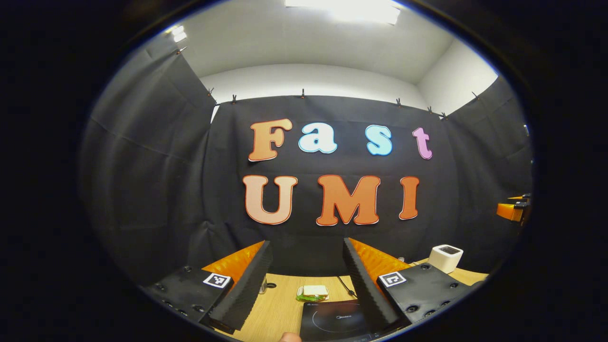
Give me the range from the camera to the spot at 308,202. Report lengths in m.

About 0.78 m.

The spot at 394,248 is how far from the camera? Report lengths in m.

About 0.70 m.

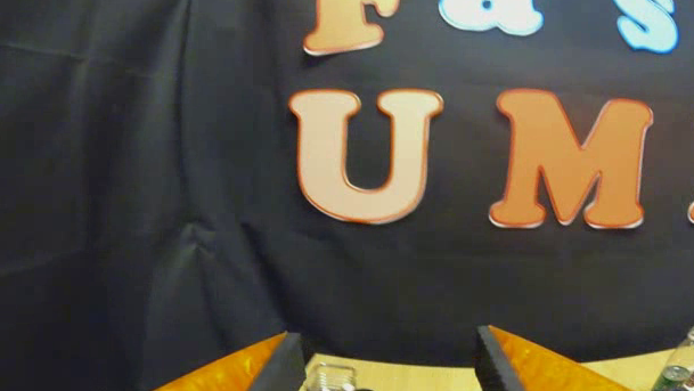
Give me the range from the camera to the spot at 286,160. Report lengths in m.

About 0.78 m.

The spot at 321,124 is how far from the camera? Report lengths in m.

About 0.75 m.

